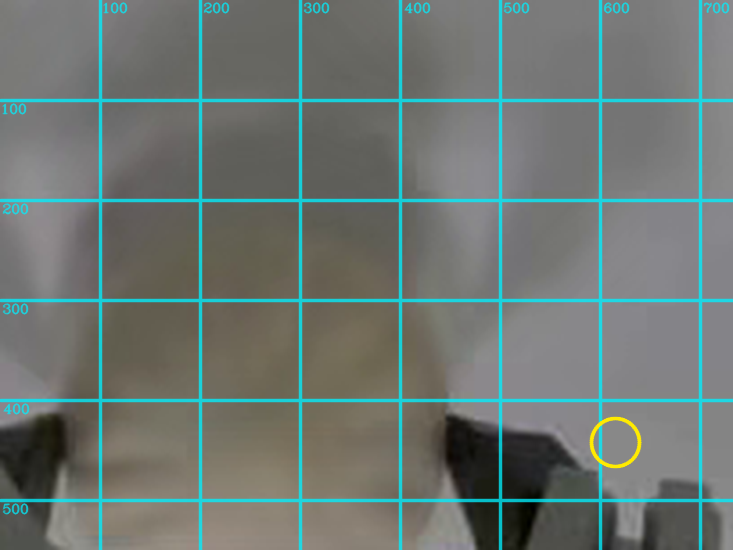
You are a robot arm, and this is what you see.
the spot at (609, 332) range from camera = 27 centimetres
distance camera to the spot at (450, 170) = 25 centimetres
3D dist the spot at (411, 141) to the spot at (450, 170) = 1 centimetre
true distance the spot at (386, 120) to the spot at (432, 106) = 1 centimetre
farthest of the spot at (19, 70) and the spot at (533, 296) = the spot at (533, 296)
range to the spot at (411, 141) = 25 centimetres
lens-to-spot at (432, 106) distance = 25 centimetres
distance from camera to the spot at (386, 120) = 25 centimetres
